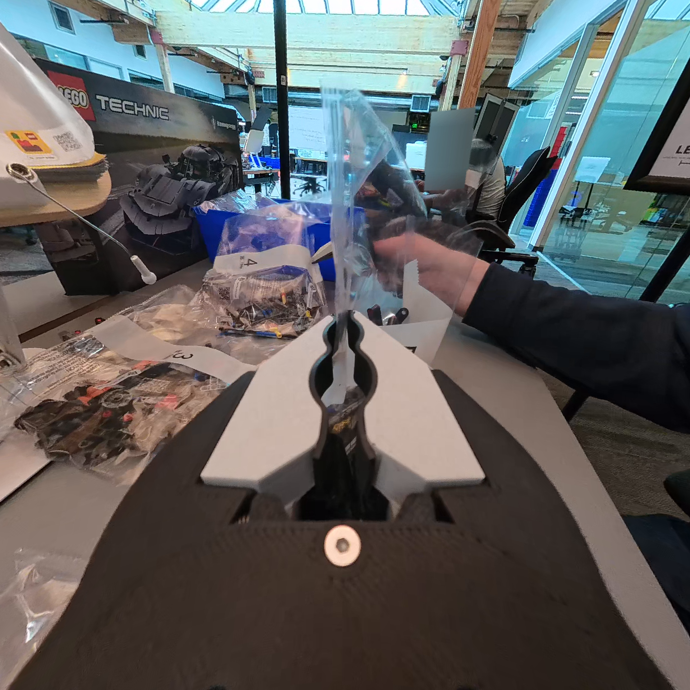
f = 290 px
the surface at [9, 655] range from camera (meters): 0.13
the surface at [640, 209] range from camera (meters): 3.49
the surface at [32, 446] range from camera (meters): 0.21
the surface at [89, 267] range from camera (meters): 0.41
